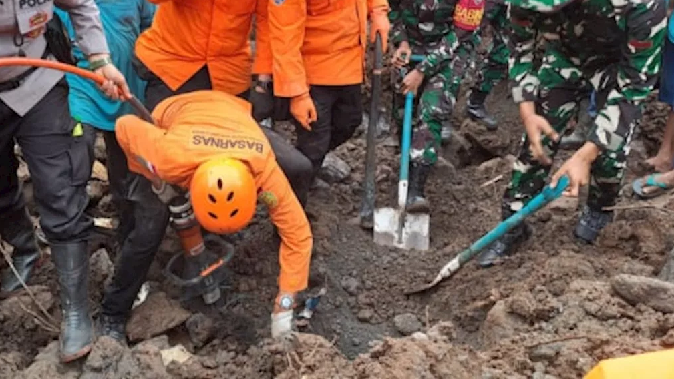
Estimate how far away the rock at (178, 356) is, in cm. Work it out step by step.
Edges: (163, 363), (192, 354)
Physical size ~ 14.3 cm
Apparent size = sqrt((192 - 163)**2 + (363 - 354)**2) = 30 px
Focal length ~ 750 px
Distance from the camera = focal length * physical size / apparent size = 750 * 14.3 / 30 = 357.5 cm
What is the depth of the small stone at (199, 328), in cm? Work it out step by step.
Edges: (193, 314), (206, 343)
Physical size ~ 16.3 cm
Apparent size = sqrt((206 - 193)**2 + (343 - 314)**2) = 32 px
Distance from the camera = focal length * physical size / apparent size = 750 * 16.3 / 32 = 382.0 cm
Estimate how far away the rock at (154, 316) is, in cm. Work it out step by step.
Edges: (133, 342), (176, 299)
Physical size ~ 30.6 cm
Apparent size = sqrt((176 - 133)**2 + (342 - 299)**2) = 61 px
Distance from the camera = focal length * physical size / apparent size = 750 * 30.6 / 61 = 376.2 cm
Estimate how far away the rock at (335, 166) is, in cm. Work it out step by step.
Edges: (324, 158), (350, 175)
Physical size ~ 22.5 cm
Apparent size = sqrt((350 - 324)**2 + (175 - 158)**2) = 31 px
Distance from the camera = focal length * physical size / apparent size = 750 * 22.5 / 31 = 544.4 cm
